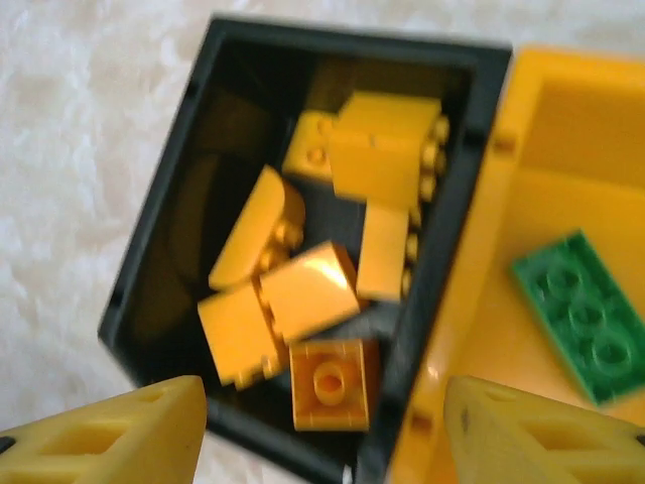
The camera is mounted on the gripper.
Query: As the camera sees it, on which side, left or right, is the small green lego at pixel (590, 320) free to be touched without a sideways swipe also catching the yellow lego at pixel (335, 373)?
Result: right
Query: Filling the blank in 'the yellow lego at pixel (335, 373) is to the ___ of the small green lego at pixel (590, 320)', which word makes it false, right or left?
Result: right
